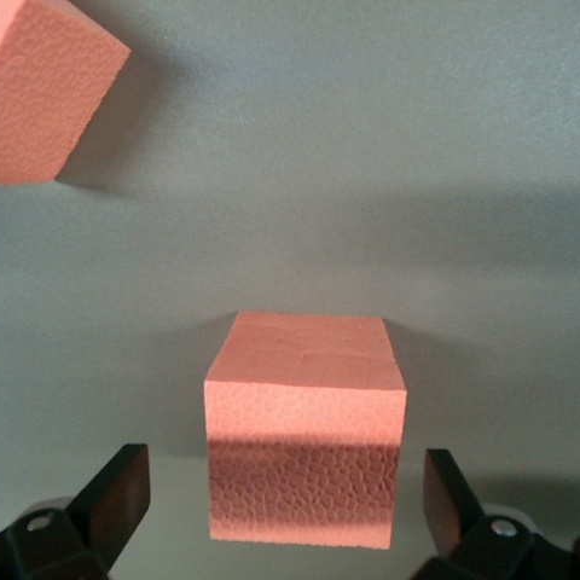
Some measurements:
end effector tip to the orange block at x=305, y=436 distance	0.03 m
